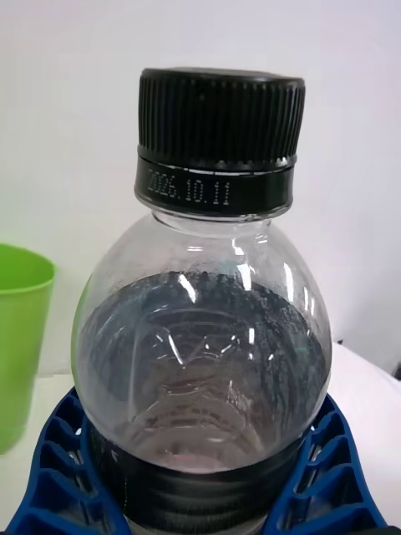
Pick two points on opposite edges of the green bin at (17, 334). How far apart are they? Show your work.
True size ≈ 22.9 cm
Edges: (27, 250), (27, 420)
Size in the image = 420 − 250 = 170 px
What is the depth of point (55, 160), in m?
0.442
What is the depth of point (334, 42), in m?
0.590
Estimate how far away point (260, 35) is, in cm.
51.6
